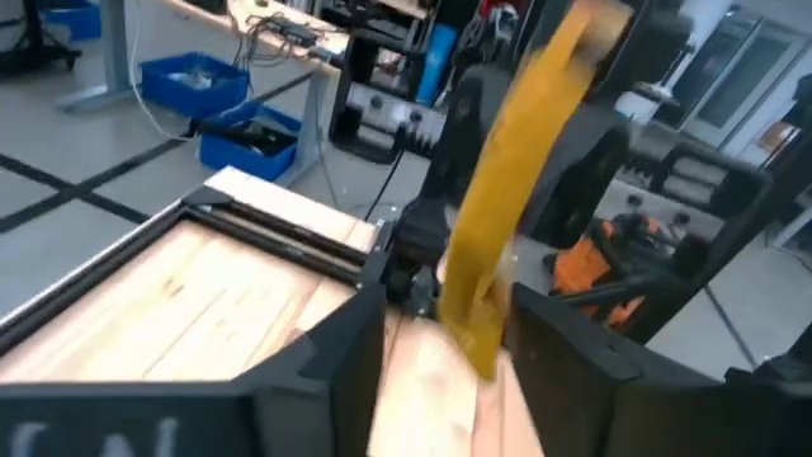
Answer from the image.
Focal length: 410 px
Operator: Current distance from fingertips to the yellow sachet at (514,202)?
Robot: 1.3 in.
